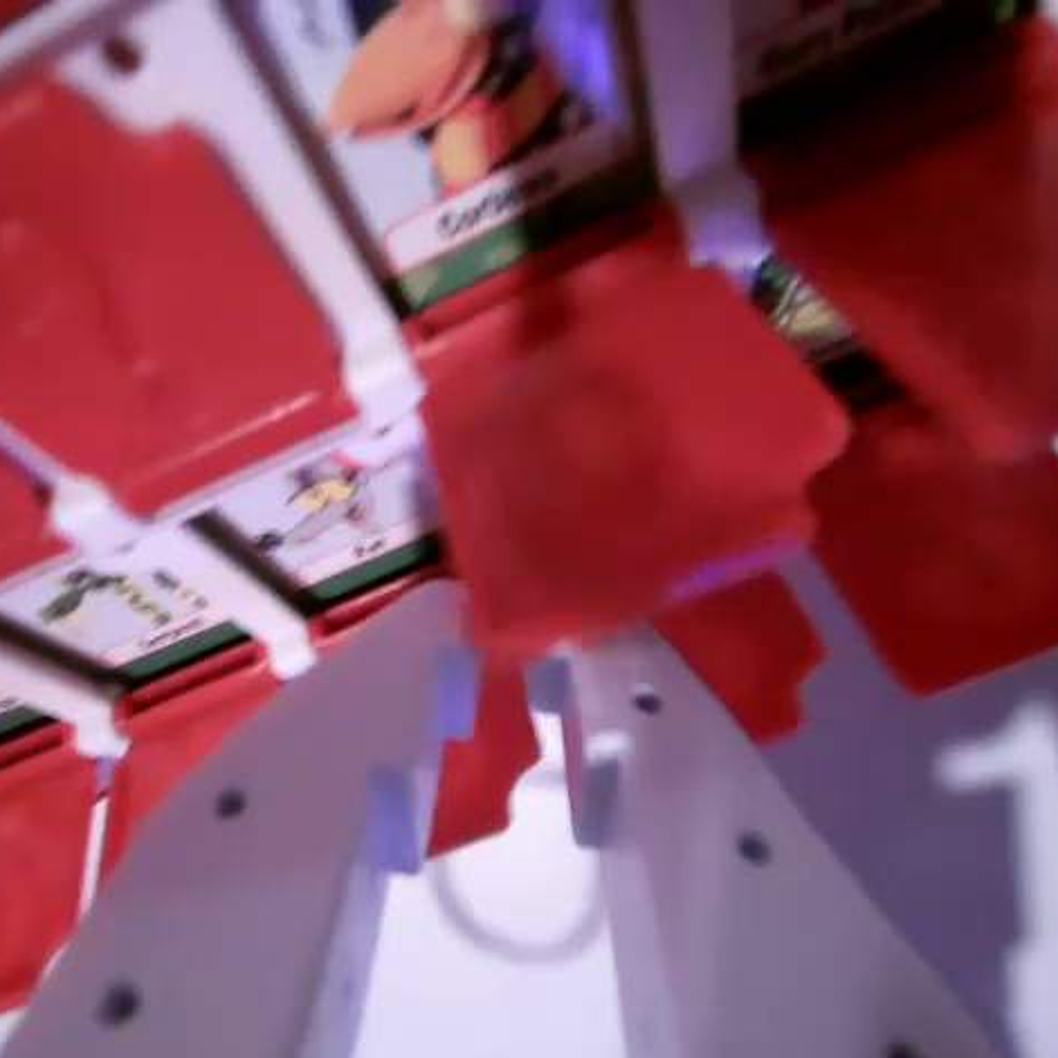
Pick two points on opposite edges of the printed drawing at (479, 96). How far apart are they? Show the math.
True size: about 1.9 cm
Opposite edges: (333, 96), (576, 96)
Size in pixels = 576 - 333 = 243 px
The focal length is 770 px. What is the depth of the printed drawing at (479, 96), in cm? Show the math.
Depth = focal length * true size / size in pixels = 770 * 1.9 / 243 = 6.0 cm
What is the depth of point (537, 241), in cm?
7.1
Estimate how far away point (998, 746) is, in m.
0.119
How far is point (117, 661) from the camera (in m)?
0.111
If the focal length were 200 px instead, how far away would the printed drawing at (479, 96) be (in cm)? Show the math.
Depth = focal length * true size / size in pixels = 200 * 1.9 / 243 = 1.6 cm
